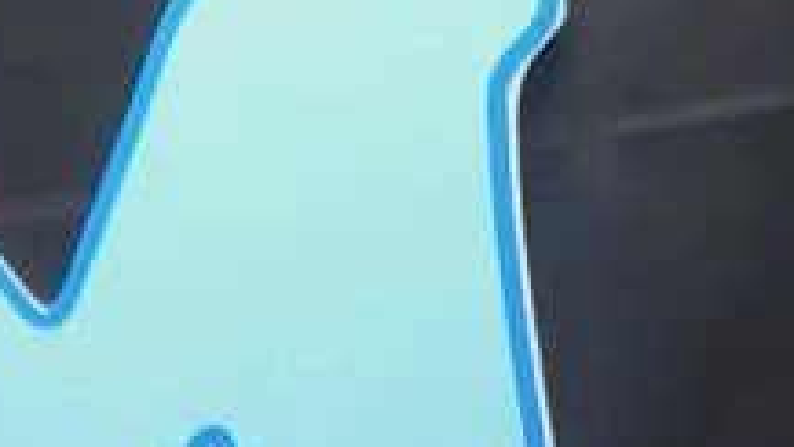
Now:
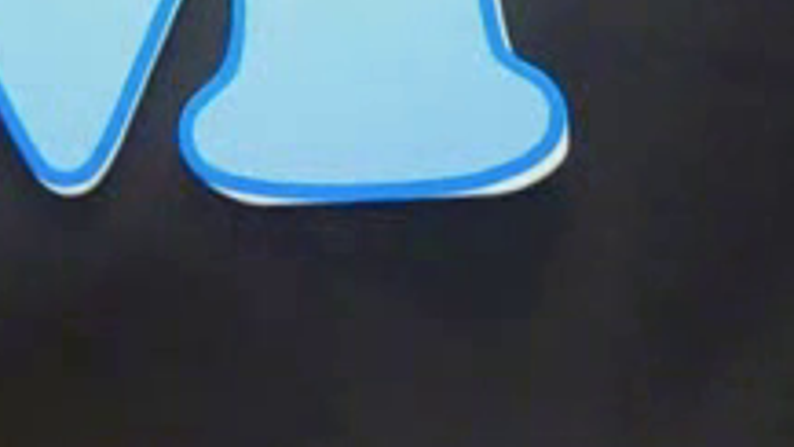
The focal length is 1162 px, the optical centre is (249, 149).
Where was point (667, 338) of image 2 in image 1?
out of view
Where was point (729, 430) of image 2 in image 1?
out of view
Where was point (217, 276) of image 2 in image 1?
out of view
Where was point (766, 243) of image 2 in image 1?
out of view
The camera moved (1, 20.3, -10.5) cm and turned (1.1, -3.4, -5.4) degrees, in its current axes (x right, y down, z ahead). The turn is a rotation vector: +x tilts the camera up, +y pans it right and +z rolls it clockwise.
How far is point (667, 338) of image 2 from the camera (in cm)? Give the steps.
In image 1: out of view, so can't triangulate
Estimated depth ≈ 45.0 cm
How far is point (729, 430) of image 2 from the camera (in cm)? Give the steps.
In image 1: out of view, so can't triangulate
Estimated depth ≈ 45.7 cm
